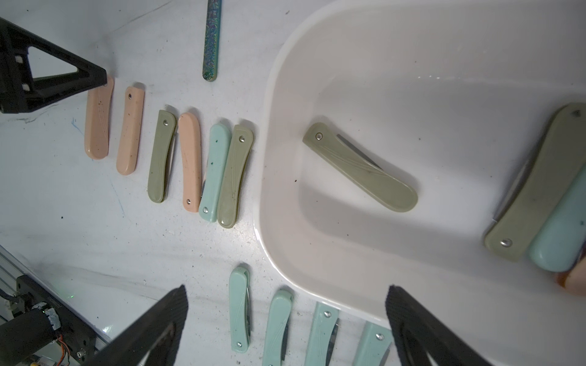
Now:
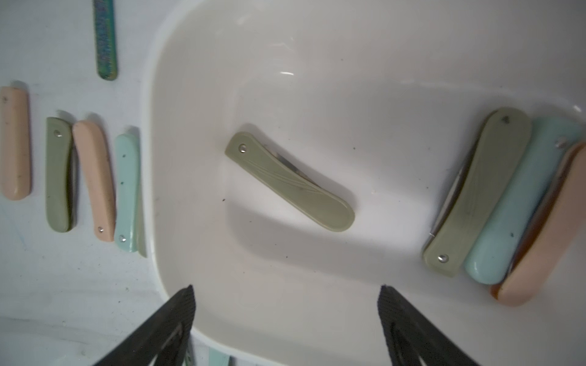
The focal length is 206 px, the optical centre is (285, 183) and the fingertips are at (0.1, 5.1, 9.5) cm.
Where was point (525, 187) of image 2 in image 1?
out of view
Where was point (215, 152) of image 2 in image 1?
[295, 139]
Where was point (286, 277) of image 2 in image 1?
[348, 251]
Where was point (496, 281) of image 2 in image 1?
[563, 269]
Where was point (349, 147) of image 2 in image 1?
[415, 137]
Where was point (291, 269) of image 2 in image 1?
[353, 245]
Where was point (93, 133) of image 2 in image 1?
[194, 122]
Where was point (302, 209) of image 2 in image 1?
[369, 190]
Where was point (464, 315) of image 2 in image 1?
[526, 300]
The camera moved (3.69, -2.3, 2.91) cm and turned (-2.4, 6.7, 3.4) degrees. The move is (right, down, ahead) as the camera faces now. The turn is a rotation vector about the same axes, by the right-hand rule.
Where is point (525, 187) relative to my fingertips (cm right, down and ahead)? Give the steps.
In image 1: out of view, so can't triangulate
Depth by eye: about 12.0 cm
Right of the camera = (x - centre x) * depth / focal length = (525 - 285) * 12.0 / 206 = 14.0 cm
Down from the camera = (y - centre y) * depth / focal length = (187 - 183) * 12.0 / 206 = 0.2 cm
Offset = (right, down, depth) - fingertips = (14.0, 0.2, 12.0) - (0.1, 5.1, 9.5) = (13.9, -4.9, 2.5) cm
Is that point where the fingertips would close? no
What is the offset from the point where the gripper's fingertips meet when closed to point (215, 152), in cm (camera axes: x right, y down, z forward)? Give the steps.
In image 1: (295, 139)
Lens distortion: small
Corrected for the turn = (295, 139) rotated by (2.4, -6.7, -3.4) degrees = (268, 130)
Shift in x = 268 - 215 = 53 px
Pixels from centre = 268 - 285 = -17 px
Depth = (focal length * move right - pixels from centre * move ahead) / shift = (206 * 3.69 - (-17) * 2.91) / 53 = (760.14 - (-49.47)) / 53 = 809.61 / 53 = 15.3 cm
Right of the camera: about -5.2 cm
Down from the camera: about -2.1 cm
Offset = (right, down, depth) - fingertips = (-5.2, -2.1, 15.3) - (0.1, 5.1, 9.5) = (-5.3, -7.2, 5.8) cm
Is that point where the fingertips would close? no
